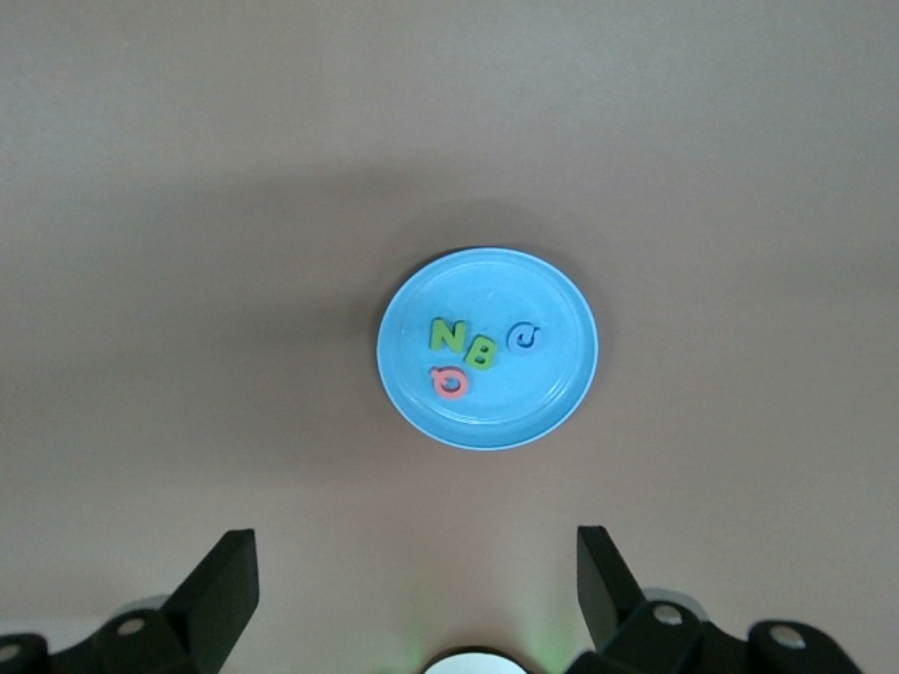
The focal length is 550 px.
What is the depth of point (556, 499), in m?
0.58
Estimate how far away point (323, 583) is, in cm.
62.7
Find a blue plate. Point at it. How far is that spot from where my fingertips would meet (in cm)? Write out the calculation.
Where the fingertips would meet: pixel (416, 537), depth ≈ 16.4 cm
Blue plate: pixel (554, 400), depth ≈ 51.9 cm
Forward = object depth - fingertip depth = 51.9 - 16.4 = 35.5 cm
Right of the fingertips ≈ 10.7 cm
Down from the fingertips ≈ -0.1 cm
Total distance = √(forward² + right² + down²) = √(35.5² + 10.7² + (-0.1)²) = 37.1 cm
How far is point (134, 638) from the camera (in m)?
0.10
